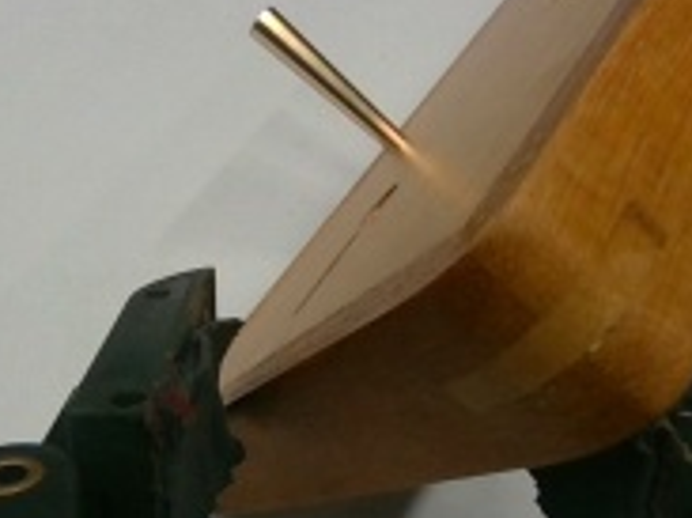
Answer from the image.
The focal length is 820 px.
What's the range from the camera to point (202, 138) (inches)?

9.1 inches

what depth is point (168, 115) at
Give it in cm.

23.9 centimeters

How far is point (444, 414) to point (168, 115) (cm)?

17.4 centimeters

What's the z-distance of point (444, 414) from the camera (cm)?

8.7 centimeters

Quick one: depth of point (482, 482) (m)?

0.159 meters

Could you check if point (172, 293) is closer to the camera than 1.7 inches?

no

